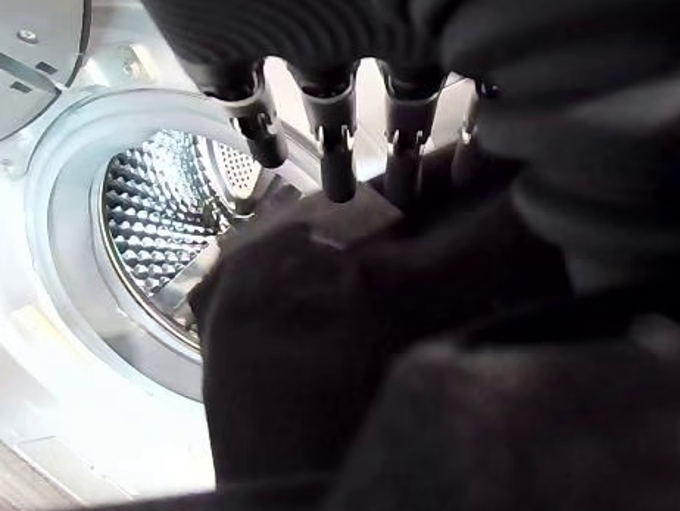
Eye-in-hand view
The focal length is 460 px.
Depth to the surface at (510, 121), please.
0.071 m.
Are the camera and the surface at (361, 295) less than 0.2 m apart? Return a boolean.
True
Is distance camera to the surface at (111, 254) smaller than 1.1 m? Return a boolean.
True
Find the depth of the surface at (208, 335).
0.157 m.
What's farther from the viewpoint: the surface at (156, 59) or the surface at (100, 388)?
The surface at (100, 388).
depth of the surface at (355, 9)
0.071 m.
